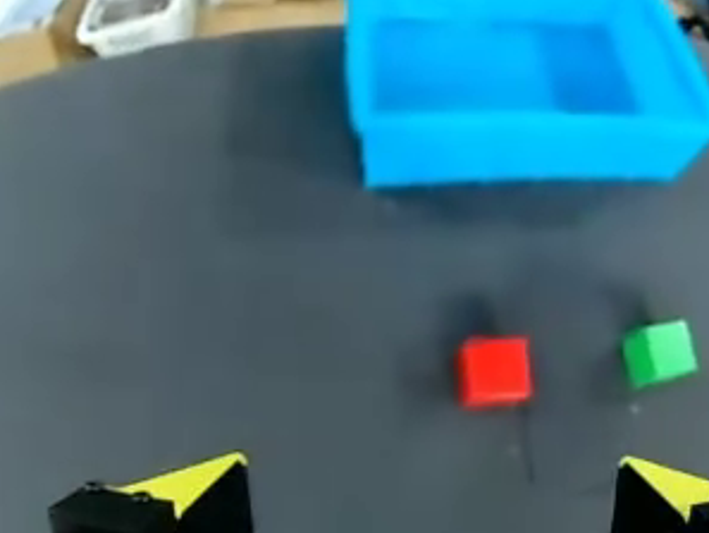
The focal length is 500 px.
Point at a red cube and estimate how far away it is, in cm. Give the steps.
Pixel: (492, 364)
Opposite edges: (461, 372), (528, 372)
Size in pixels = 528 - 461 = 67 px
Real size ≈ 3.3 cm
Depth = focal length · real size / size in pixels = 500 · 3.3 / 67 = 24.6 cm
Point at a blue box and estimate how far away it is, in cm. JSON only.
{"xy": [502, 63], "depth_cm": 35.0}
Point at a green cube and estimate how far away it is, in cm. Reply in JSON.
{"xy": [657, 352], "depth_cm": 25.7}
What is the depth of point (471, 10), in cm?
35.1
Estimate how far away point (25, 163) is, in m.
0.277
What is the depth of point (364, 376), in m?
0.263
